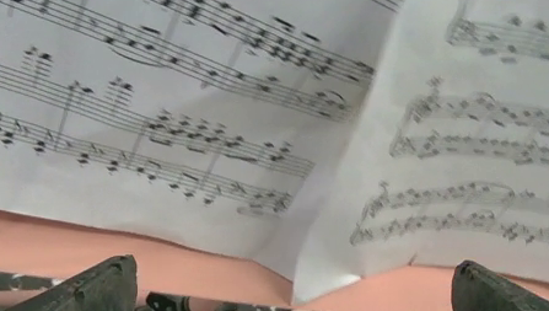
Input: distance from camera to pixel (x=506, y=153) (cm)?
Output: Around 18.2 centimeters.
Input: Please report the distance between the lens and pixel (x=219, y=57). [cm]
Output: It's 14.6 centimeters away.
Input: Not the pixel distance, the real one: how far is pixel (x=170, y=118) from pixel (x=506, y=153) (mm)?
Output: My estimate is 114 millimeters.
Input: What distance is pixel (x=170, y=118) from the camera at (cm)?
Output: The camera is 15.7 centimeters from pixel (x=170, y=118).
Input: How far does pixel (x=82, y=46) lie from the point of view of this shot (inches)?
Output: It's roughly 5.6 inches from the lens.
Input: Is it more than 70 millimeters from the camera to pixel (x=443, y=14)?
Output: Yes.
